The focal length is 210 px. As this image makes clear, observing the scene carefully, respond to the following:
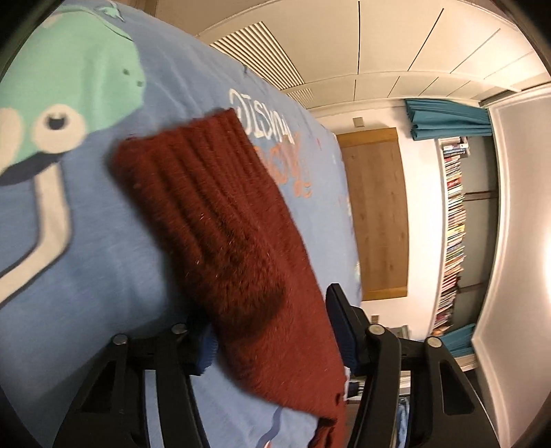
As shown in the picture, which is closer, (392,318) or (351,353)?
(351,353)

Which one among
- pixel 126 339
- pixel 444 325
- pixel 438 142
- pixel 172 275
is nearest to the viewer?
pixel 126 339

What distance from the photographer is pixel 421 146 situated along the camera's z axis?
1.476 meters

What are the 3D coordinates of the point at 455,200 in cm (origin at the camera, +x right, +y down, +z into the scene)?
(175.0, -31.5, 150.8)

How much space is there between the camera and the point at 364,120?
160.0cm

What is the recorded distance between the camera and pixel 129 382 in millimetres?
44

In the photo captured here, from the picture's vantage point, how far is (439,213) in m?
1.590

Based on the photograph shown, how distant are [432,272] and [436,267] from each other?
2.85 inches

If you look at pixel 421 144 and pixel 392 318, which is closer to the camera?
pixel 421 144

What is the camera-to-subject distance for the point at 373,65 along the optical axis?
2.336ft

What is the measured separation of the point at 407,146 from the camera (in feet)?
4.998

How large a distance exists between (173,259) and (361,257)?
2.080 meters

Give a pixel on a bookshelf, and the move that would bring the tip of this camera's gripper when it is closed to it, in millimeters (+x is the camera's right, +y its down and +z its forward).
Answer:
[455,224], offset (1801, -112, 1441)

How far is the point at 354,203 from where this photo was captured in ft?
5.979

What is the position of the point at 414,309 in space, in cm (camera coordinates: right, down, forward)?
(161.1, 91.0, 197.8)

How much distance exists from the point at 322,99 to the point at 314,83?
15.00 inches

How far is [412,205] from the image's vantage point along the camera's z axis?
1675 millimetres

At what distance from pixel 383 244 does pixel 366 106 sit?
1.306 meters
